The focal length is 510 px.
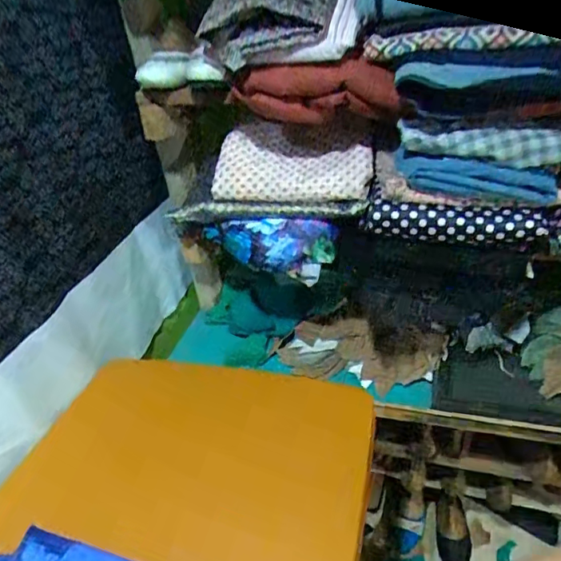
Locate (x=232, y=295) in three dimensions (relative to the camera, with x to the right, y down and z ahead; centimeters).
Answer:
(-10.2, 3.2, 110.1)

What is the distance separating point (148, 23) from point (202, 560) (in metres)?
0.863

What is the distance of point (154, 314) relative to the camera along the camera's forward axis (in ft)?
3.444

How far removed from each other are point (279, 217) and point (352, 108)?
205 mm

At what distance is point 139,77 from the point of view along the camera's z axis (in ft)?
2.575

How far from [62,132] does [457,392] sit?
2.462 ft

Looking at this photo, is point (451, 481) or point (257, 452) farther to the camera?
point (451, 481)

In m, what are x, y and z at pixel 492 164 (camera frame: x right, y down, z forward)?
(0.265, -0.145, 0.642)

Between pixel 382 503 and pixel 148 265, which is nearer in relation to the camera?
pixel 148 265

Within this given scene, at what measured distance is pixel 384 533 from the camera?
48.26 inches

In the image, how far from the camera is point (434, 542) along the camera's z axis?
47.58 inches

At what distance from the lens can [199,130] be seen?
0.850m

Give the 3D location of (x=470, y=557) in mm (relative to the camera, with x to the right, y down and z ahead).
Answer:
(450, 657, 1218)

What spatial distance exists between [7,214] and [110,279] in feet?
0.891

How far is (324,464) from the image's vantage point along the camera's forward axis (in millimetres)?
824

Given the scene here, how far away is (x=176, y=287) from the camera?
109.1 centimetres

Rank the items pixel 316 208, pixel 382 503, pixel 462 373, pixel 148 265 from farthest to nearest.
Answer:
1. pixel 382 503
2. pixel 148 265
3. pixel 462 373
4. pixel 316 208

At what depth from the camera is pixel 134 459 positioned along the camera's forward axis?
0.841 m

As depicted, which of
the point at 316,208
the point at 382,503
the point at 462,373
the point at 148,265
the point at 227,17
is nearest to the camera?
the point at 227,17

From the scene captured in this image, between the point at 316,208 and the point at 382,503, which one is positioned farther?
the point at 382,503

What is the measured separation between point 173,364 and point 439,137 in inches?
20.57

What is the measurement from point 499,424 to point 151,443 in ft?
1.854

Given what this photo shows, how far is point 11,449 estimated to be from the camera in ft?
2.466
